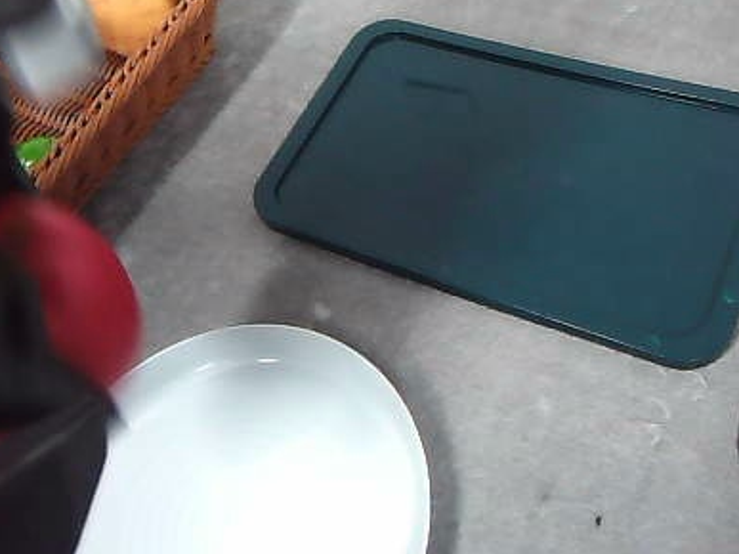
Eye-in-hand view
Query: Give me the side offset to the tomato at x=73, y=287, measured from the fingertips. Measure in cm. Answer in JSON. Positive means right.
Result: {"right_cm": -11.1}
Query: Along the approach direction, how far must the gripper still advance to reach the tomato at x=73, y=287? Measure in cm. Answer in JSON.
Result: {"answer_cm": 14.2}
